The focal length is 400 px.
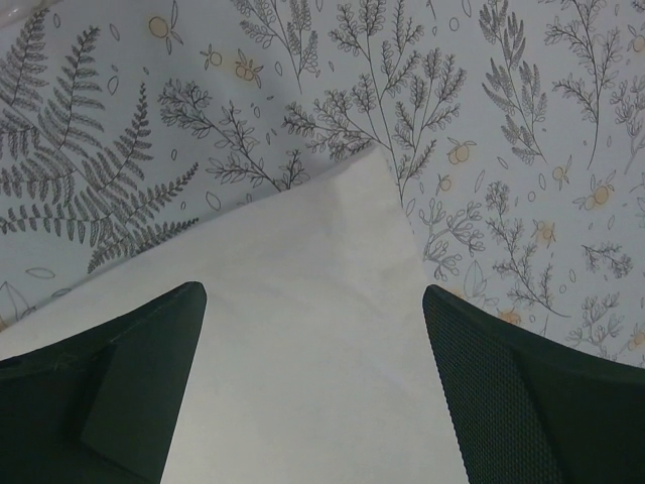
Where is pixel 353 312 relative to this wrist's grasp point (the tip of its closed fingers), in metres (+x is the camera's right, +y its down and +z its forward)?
(0.025, 0.023, 0.095)

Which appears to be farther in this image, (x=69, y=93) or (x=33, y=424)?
(x=69, y=93)

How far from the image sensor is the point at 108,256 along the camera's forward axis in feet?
0.658

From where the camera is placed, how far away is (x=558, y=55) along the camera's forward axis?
0.229m

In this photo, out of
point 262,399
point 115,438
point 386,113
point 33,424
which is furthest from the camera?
point 262,399

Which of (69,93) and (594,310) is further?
(594,310)

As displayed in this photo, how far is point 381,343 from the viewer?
0.838 ft

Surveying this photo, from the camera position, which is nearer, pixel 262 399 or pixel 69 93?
pixel 69 93

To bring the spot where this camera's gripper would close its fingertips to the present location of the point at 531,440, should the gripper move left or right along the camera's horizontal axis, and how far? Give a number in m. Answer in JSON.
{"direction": "right", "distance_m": 0.043}

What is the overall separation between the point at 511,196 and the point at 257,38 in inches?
6.94

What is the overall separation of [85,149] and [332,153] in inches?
4.77

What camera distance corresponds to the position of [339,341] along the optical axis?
24.7 cm

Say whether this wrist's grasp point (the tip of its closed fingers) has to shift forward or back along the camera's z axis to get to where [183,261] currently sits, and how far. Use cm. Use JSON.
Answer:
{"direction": "forward", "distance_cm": 6.1}

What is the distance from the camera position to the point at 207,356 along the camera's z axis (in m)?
0.229

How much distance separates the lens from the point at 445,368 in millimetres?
122

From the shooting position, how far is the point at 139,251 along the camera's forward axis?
0.203 metres

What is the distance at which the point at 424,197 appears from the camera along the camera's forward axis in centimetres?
23.4

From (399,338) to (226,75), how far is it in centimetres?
18.6

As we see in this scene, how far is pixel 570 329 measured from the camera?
0.293 meters

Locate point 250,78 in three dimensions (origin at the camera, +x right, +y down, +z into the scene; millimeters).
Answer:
(-32, -82, 193)

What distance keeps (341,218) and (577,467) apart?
0.171 metres

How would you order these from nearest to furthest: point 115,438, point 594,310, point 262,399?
point 115,438 → point 262,399 → point 594,310

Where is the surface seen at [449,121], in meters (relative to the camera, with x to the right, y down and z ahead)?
(0.077, -0.071, 0.224)

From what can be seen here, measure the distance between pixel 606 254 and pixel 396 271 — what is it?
16.4cm

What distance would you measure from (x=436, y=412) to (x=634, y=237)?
0.628 ft

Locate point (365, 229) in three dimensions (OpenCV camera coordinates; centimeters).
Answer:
(2.9, -0.9, 23.0)

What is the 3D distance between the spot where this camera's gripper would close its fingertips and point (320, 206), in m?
0.081
